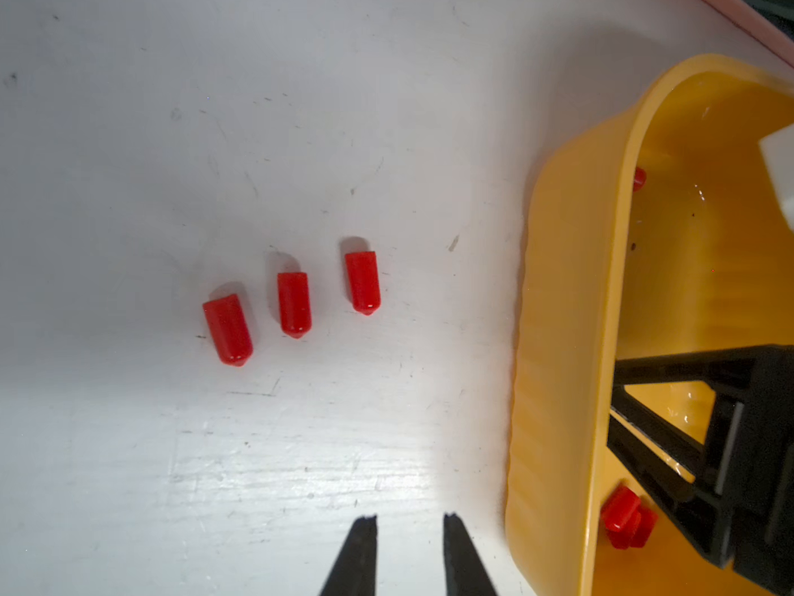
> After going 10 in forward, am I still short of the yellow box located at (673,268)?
nope
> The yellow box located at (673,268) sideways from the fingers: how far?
15.7 cm right
